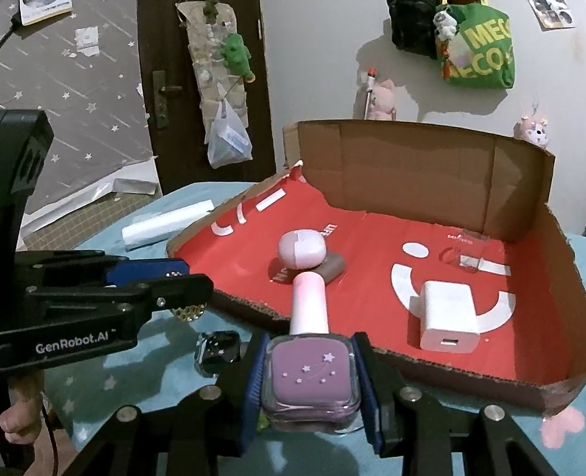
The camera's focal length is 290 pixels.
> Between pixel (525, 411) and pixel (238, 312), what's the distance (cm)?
24.2cm.
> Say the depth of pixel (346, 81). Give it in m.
1.282m.
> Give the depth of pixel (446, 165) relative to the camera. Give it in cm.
32.0cm.
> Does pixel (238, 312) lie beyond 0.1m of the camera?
Yes.
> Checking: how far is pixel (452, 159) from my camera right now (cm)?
31.2cm.
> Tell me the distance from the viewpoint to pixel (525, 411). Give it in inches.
4.8in.
